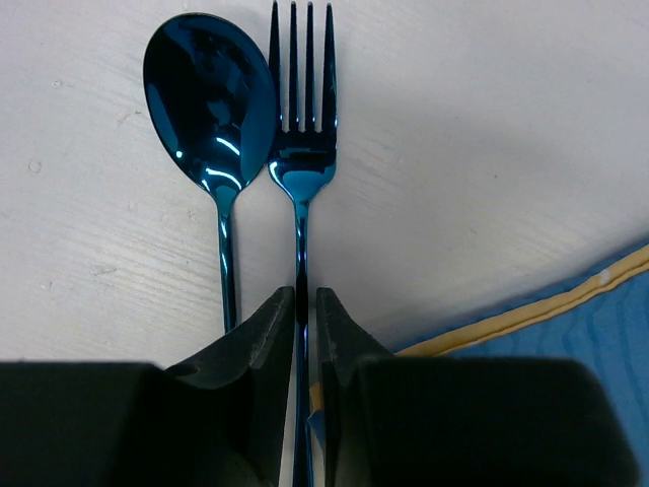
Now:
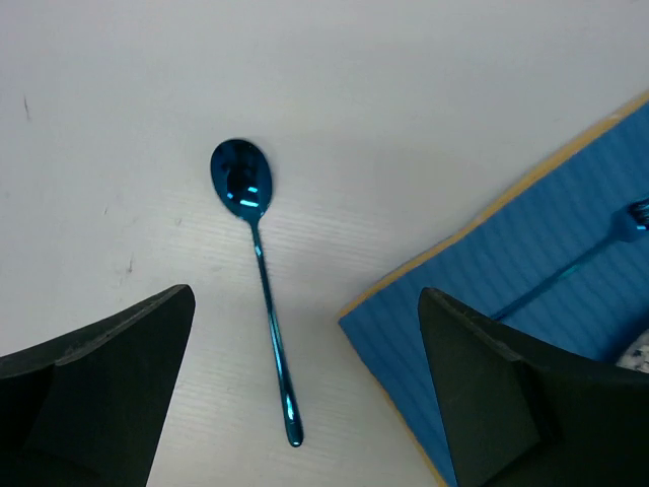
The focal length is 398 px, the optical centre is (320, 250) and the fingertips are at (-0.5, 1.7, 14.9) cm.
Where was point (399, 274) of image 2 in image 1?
[464, 340]
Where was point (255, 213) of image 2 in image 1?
[228, 187]
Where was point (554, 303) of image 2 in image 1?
out of view
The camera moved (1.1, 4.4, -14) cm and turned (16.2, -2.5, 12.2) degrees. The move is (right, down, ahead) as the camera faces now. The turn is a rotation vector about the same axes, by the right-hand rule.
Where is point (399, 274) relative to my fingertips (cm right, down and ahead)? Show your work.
In image 1: (464, 340)
Lens distortion: small
Without the rotation = (464, 340) rotated by (-16.2, 2.5, -12.2) degrees = (531, 432)
Disparity in y = 432 - 274 = 158 px
Pixels from centre = 432 - 250 = 182 px
Depth = (focal length * move down - pixels from centre * move ahead) / disparity = (398 * 4.4 - 182 * (-14)) / 158 = (1751.2 - (-2548)) / 158 = 4299.2 / 158 = 27.2 cm
Right of the camera = (x - centre x) * depth / focal length = (399 - 320) * 27.2 / 398 = 5.4 cm
Down from the camera = (y - centre y) * depth / focal length = (274 - 250) * 27.2 / 398 = 1.6 cm
From the fingertips = (right, down, depth) - fingertips = (5.4, 1.6, 27.2) - (-0.5, 1.7, 14.9) = (5.9, -0.1, 12.3) cm
Between the fingers? no
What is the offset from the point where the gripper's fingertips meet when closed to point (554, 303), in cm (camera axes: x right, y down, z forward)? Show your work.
In image 1: out of view, so can't triangulate
Depth ≈ 27.5 cm
Right of the camera ≈ 16.4 cm
Down from the camera ≈ 3.8 cm
From the fingertips = (right, down, depth) - fingertips = (16.4, 3.8, 27.5) - (-0.5, 1.7, 14.9) = (16.9, 2.1, 12.6) cm
Between the fingers? no
